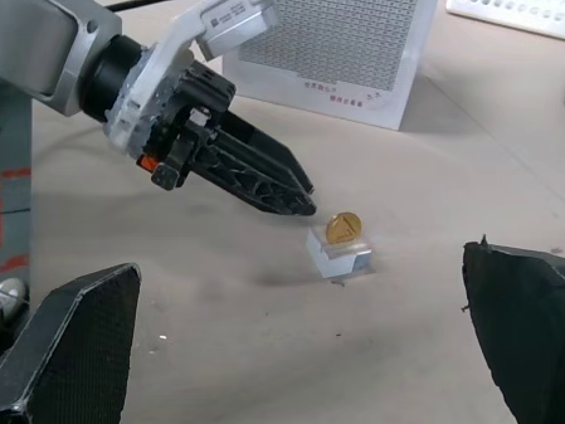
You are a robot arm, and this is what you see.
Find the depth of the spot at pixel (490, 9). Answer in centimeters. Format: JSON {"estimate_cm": 62}
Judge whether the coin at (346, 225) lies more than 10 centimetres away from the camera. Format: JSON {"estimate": true}
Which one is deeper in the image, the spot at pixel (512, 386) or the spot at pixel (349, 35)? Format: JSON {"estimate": "spot at pixel (349, 35)"}
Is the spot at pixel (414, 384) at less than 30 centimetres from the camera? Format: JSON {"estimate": true}
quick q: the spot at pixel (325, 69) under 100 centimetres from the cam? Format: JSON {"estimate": true}
